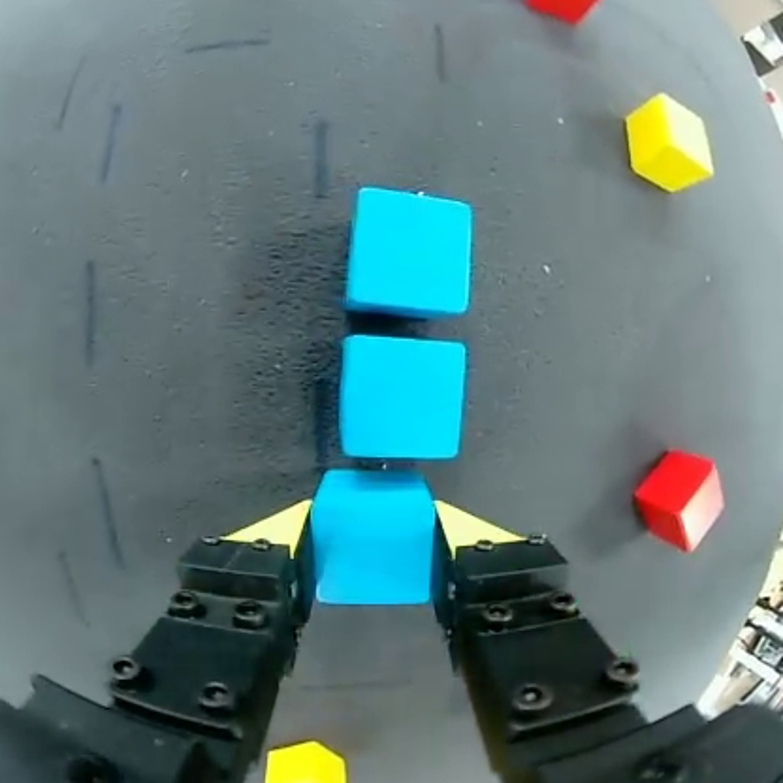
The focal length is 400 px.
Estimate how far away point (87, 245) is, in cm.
11.4
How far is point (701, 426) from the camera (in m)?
0.145
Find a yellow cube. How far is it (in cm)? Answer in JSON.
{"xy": [665, 132], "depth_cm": 10.8}
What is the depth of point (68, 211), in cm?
11.2
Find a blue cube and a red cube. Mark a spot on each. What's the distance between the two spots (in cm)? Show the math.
Blue cube: pixel (411, 243), depth: about 9.6 cm
Red cube: pixel (678, 497), depth: about 11.7 cm
Gap in the image plane: about 14.3 cm
Depth gap = 11.7 - 9.6 = 2.1 cm
Total distance = sqrt(gap in the image plane^2 + depth gap^2) = sqrt(14.3^2 + 2.1^2) = 14.5 cm
